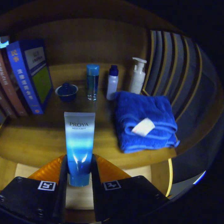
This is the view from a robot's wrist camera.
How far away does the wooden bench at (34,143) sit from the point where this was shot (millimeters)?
I'd say 193 mm.
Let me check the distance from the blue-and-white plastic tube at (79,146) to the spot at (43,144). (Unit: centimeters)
~16.6 cm
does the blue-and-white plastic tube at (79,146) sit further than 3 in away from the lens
yes
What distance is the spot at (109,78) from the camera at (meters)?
Looks like 0.316 m.
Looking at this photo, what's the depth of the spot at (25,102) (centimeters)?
That's 22.8 cm.
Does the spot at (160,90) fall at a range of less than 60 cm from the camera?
yes
